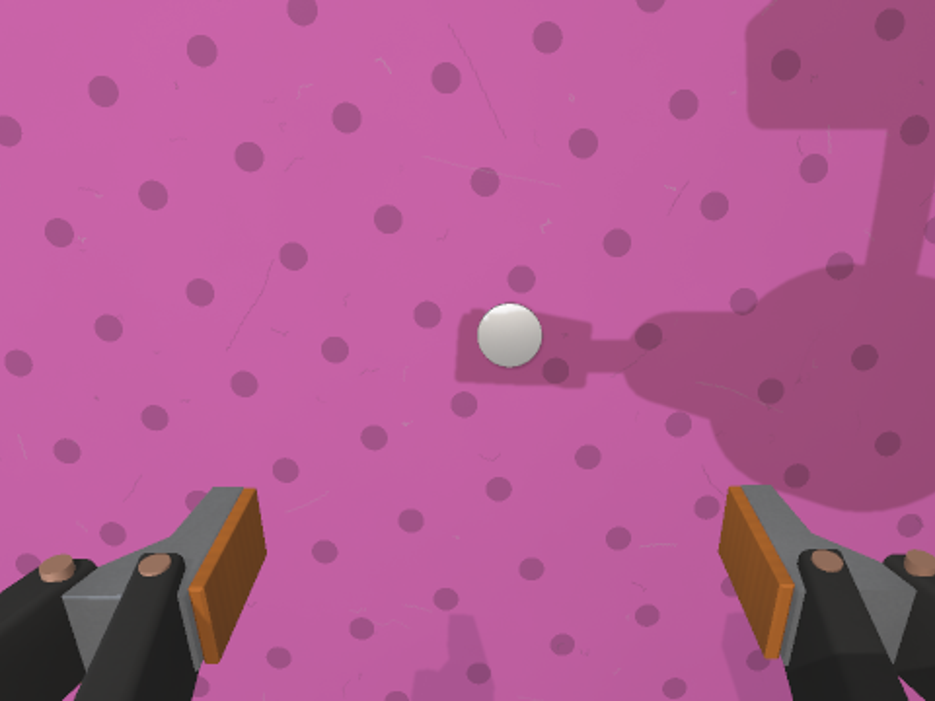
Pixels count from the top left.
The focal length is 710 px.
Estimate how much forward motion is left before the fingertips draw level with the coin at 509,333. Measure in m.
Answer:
That'd be 0.127 meters.
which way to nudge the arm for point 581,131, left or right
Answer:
My answer: right.
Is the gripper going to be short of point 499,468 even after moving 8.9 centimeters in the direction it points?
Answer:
Yes
